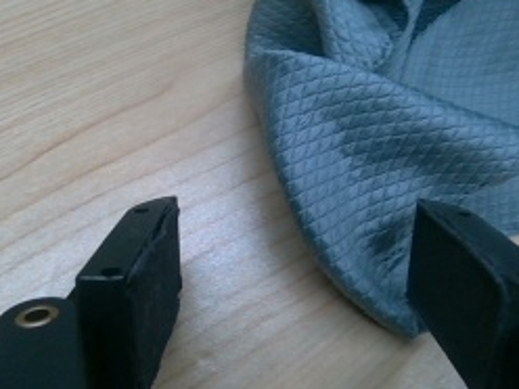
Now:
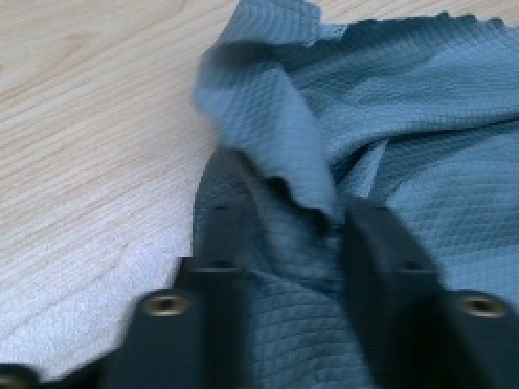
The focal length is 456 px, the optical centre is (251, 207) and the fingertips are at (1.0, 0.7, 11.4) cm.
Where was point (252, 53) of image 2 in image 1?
out of view
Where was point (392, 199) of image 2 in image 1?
[436, 25]
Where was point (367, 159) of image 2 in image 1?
out of view
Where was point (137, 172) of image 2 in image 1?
[187, 19]
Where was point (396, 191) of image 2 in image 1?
[435, 21]
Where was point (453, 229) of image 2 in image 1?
[496, 55]
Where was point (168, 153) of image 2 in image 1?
[214, 6]
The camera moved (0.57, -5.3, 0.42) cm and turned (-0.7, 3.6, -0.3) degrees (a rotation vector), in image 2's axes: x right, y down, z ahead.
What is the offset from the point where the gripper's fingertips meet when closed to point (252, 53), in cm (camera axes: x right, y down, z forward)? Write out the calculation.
Same point in image 1: out of view, so can't triangulate
Depth by eye ≈ 13.9 cm
Right of the camera = (x - centre x) * depth / focal length = (252 - 251) * 13.9 / 456 = 0.0 cm
Down from the camera = (y - centre y) * depth / focal length = (53 - 207) * 13.9 / 456 = -4.7 cm
Offset = (right, down, depth) - fingertips = (0.0, -4.7, 13.9) - (1.0, 0.7, 11.4) = (-1.0, -5.4, 2.5) cm
If I closed now, would that point be between the fingertips? no
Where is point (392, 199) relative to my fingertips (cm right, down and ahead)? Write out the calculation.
Same point in image 1: (436, 25)
Lens distortion: small
Corrected for the turn = (436, 25) rotated by (0.7, -3.6, 0.3) degrees = (405, 24)
Shift in y = 24 - 199 = -175 px
Pixels from centre = 24 - 207 = -183 px
Depth = (focal length * move down - pixels from centre * move ahead) / shift = (456 * (-5.3) - (-183) * 0.42) / (-175) = (-2416.8 - (-76.86)) / (-175) = -2339.94 / (-175) = 13.4 cm
Right of the camera = (x - centre x) * depth / focal length = (392 - 251) * 13.4 / 456 = 4.1 cm
Down from the camera = (y - centre y) * depth / focal length = (199 - 207) * 13.4 / 456 = -0.2 cm
Offset = (right, down, depth) - fingertips = (4.1, -0.2, 13.4) - (1.0, 0.7, 11.4) = (3.1, -0.9, 2.0) cm
If I closed now, would that point be between the fingertips? no
